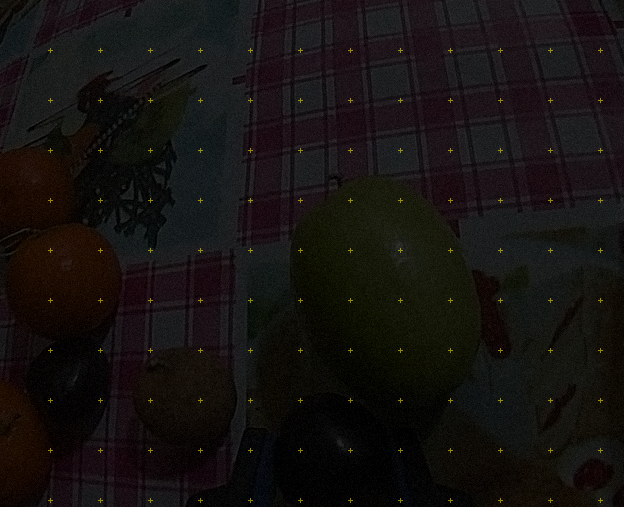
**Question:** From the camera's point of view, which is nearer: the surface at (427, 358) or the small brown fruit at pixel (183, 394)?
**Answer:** It's the surface at (427, 358).

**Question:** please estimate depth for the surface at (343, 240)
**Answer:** Roughly 11.0 cm from the viewpoint.

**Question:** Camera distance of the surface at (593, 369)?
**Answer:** It's roughly 11.7 cm from the lens.

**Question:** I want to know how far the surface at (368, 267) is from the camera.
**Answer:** That's 10.6 cm.

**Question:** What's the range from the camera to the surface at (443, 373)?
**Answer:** Roughly 10.5 cm from the viewpoint.

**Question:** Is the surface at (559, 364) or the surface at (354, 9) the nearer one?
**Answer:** Looks like the surface at (559, 364).

